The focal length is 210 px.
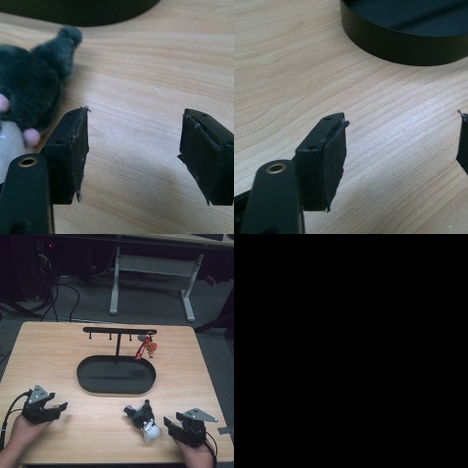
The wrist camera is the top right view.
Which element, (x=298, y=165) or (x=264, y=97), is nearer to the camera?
(x=298, y=165)

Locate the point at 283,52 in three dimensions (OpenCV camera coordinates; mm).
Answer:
(-59, -58, 199)

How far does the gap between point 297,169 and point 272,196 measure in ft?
0.046

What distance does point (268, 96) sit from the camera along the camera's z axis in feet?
0.554

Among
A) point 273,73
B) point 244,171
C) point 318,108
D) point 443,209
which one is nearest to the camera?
point 443,209

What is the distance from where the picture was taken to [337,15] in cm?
23.2

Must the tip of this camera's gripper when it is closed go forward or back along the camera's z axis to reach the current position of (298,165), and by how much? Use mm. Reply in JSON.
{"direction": "back", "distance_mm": 39}

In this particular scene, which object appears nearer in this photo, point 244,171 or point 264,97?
point 244,171

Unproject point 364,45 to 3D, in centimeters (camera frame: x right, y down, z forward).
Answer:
(1.2, -6.5, 19.1)

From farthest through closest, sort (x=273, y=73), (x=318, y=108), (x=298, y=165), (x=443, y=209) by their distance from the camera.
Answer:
(x=273, y=73), (x=318, y=108), (x=443, y=209), (x=298, y=165)

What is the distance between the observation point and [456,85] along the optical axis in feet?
0.548

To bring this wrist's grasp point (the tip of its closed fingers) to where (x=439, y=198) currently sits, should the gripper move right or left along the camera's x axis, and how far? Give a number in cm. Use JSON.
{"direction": "right", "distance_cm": 2.5}

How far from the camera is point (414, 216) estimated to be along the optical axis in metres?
0.113

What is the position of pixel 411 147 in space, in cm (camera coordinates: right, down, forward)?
(4.1, 2.1, 13.7)

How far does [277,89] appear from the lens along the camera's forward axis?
0.567ft

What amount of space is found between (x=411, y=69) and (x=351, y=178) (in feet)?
0.353

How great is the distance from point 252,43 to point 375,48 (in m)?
0.113

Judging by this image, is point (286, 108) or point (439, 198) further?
point (286, 108)

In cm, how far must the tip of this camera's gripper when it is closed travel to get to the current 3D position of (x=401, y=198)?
4.1

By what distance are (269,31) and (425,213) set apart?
0.685 feet

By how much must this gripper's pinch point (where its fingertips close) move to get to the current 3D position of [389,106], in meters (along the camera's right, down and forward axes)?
(0.003, -0.015, 0.047)

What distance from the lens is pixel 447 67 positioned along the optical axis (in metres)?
0.179

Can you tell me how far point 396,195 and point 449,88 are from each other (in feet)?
0.327

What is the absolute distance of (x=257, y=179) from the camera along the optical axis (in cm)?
6.6

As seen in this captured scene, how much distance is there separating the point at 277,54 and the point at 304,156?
15.1cm

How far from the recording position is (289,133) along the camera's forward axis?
149 millimetres

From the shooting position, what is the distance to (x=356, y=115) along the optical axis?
0.155 meters
